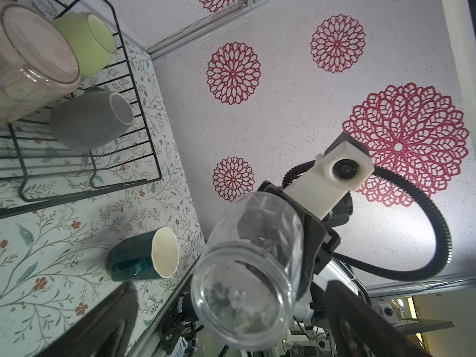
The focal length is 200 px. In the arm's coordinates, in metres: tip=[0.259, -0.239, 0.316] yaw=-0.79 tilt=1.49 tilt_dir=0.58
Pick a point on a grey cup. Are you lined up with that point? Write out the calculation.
Grey cup: at (93, 118)
Where the gripper would land if lowered straight down: left of the picture
Error right in the picture: about -0.051 m, after correcting for the viewing angle (in raw pixels, the point is right of the landing spot)
Error up in the picture: about 0.256 m
Picture right, in the arm's axes = (cos(yaw), sin(yaw)) = (cos(-0.79), sin(-0.79)) = (0.704, -0.710)
Picture up, in the arm's axes = (-sin(yaw), cos(yaw)) = (0.710, 0.704)
Move = error right * picture right + error up * picture up = -0.051 * (0.704, -0.710) + 0.256 * (0.710, 0.704) = (0.146, 0.216) m
New position = tip + move = (0.259, -0.239) + (0.146, 0.216) = (0.405, -0.023) m
Distance to move = sqrt(0.146^2 + 0.216^2) = 0.261 m
Lined up (within 0.02 m)? 0.261 >= 0.02, so no
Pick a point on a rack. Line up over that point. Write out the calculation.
Rack: at (21, 162)
Where the gripper would land if lowered straight down: left of the picture
Error right in the picture: about -0.052 m, after correcting for the viewing angle (in raw pixels, the point is right of the landing spot)
Error up in the picture: about 0.181 m
Picture right, in the arm's axes = (cos(yaw), sin(yaw)) = (cos(-0.79), sin(-0.79)) = (0.704, -0.710)
Picture up, in the arm's axes = (-sin(yaw), cos(yaw)) = (0.710, 0.704)
Move = error right * picture right + error up * picture up = -0.052 * (0.704, -0.710) + 0.181 * (0.710, 0.704) = (0.092, 0.164) m
New position = tip + move = (0.259, -0.239) + (0.092, 0.164) = (0.351, -0.075) m
Distance to move = sqrt(0.092^2 + 0.164^2) = 0.188 m
Lined up already (within 0.02 m)? 0.188 >= 0.02, so no
